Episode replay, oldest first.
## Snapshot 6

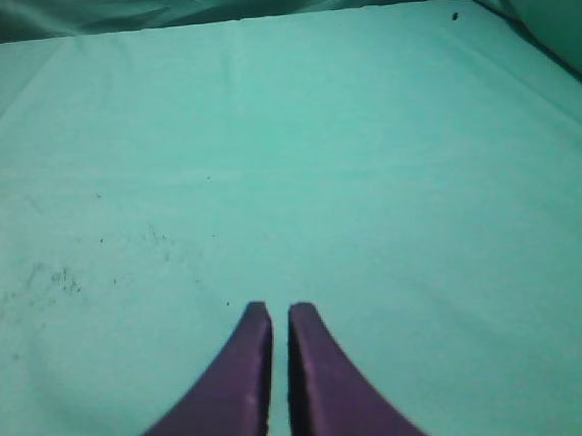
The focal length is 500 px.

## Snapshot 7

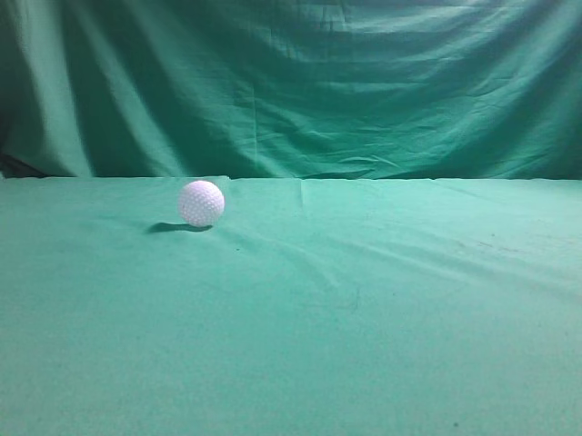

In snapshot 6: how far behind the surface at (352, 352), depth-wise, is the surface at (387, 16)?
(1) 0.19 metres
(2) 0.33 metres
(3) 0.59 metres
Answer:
2
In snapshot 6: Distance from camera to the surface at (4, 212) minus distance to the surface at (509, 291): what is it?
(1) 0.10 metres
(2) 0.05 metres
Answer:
1
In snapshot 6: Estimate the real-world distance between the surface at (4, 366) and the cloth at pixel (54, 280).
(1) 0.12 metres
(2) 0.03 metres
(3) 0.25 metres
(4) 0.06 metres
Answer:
4
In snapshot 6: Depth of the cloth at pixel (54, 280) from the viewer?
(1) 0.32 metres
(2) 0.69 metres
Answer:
1
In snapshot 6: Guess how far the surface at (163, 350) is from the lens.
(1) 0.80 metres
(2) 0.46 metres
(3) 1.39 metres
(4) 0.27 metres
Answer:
4
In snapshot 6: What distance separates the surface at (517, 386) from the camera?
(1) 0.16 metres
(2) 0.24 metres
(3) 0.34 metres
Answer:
2
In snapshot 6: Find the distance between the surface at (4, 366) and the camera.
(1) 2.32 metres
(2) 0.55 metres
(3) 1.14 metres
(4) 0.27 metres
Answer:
4
